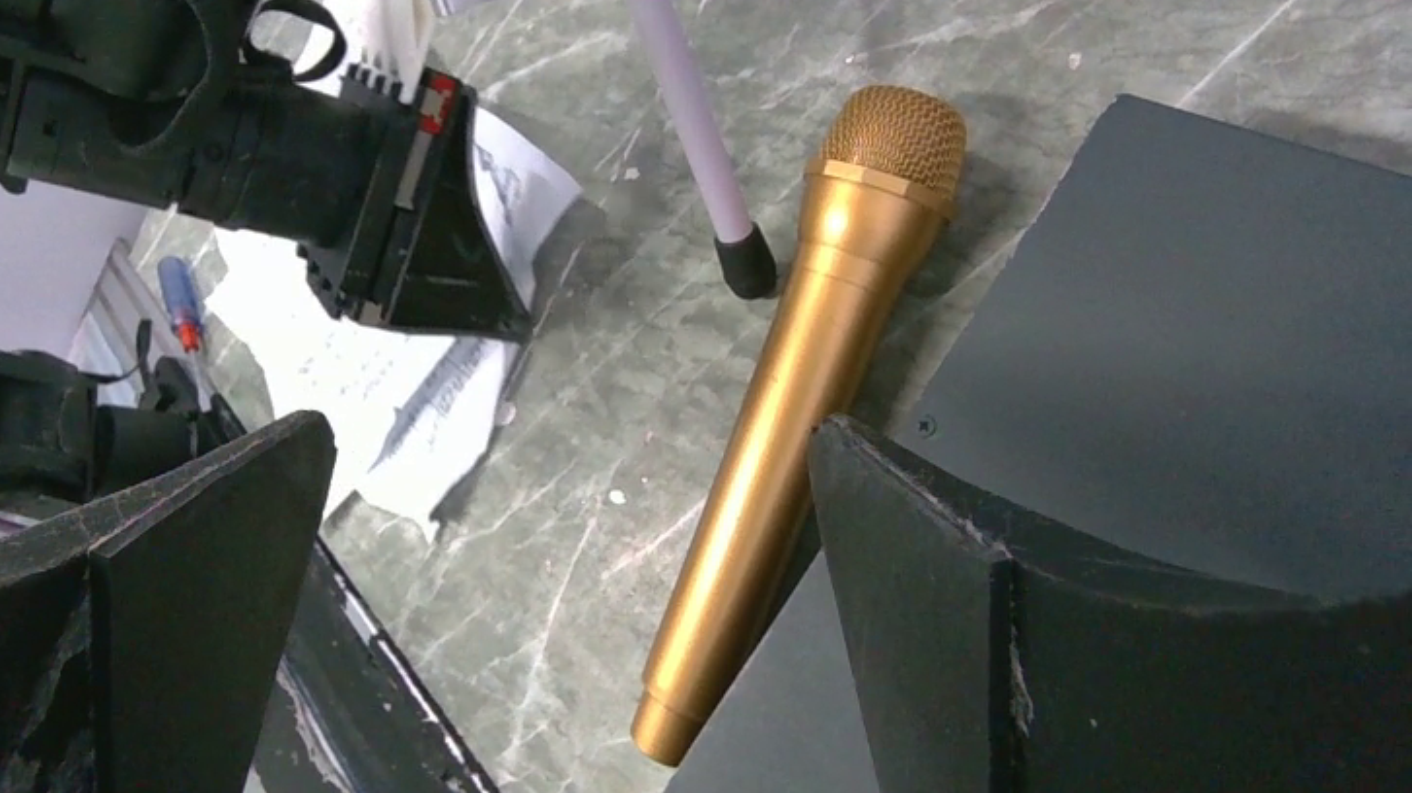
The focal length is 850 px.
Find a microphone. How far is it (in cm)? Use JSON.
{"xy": [882, 177], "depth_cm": 25.3}
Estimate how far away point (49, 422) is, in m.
0.479
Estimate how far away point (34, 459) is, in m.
0.466
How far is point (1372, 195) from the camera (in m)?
0.180
